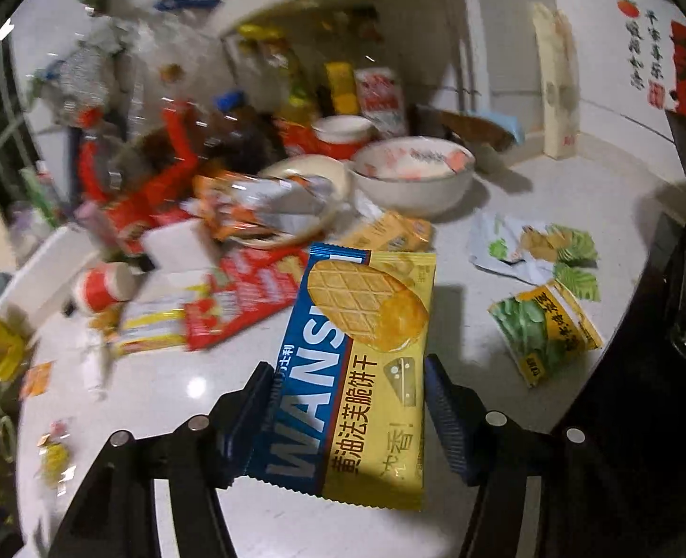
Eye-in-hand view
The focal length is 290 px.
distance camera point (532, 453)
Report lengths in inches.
~2 in
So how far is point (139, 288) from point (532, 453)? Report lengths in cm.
~43 cm
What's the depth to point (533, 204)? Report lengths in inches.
~11 in
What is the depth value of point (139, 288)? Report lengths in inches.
~13 in
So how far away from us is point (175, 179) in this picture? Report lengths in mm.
~279 mm
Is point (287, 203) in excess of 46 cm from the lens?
no
